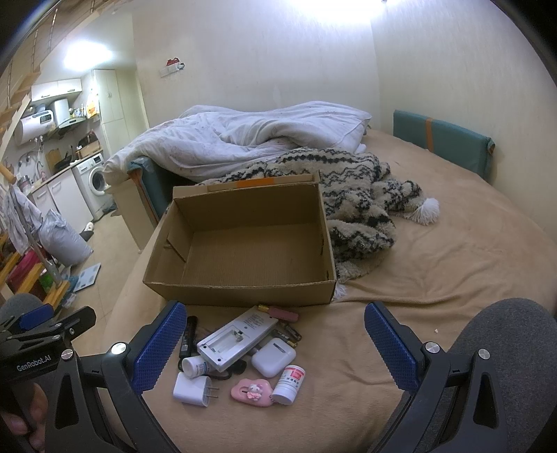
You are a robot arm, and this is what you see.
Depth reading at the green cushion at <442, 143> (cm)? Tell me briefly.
The depth of the green cushion at <442, 143> is 85.8 centimeters.
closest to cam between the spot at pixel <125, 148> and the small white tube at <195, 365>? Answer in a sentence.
In the comparison between the spot at pixel <125, 148> and the small white tube at <195, 365>, the closer to the camera is the small white tube at <195, 365>.
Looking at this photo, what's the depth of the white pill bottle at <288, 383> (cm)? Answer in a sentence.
The white pill bottle at <288, 383> sits 20.8 centimeters from the camera.
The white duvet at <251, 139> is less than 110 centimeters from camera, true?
Yes.
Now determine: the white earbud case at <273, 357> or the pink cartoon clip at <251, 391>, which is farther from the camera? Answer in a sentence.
Measured from the camera, the farther of the white earbud case at <273, 357> and the pink cartoon clip at <251, 391> is the white earbud case.
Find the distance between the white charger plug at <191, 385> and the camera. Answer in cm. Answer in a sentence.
Along the camera's viewing axis, the white charger plug at <191, 385> is 21.1 centimeters out.
